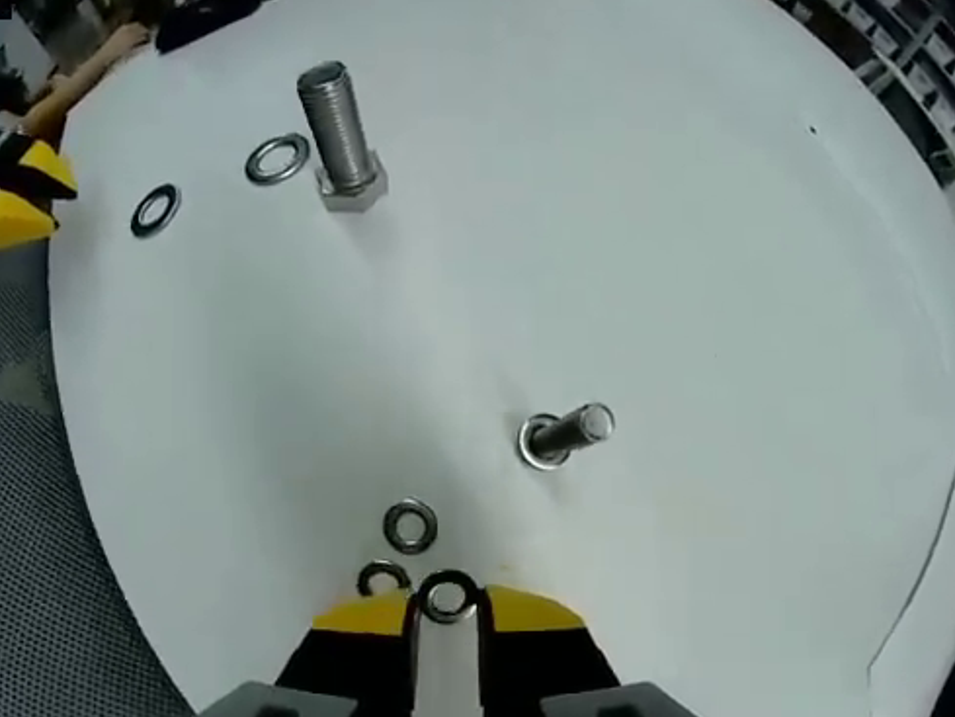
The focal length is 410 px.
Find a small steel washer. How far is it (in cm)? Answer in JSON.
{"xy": [413, 508], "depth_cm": 14.5}
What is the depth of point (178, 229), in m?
0.17
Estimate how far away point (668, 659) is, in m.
0.13
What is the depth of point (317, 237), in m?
0.17
